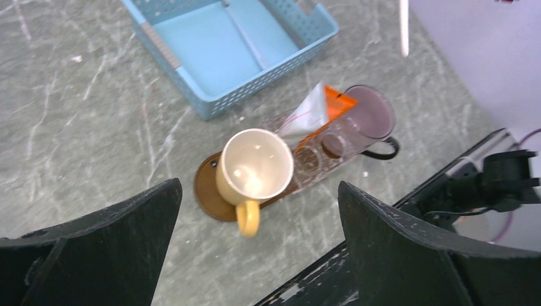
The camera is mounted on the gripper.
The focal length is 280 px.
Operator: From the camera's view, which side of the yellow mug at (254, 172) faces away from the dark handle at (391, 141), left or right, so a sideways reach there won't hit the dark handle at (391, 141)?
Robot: left
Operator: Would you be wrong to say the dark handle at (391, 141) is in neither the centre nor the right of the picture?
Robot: yes
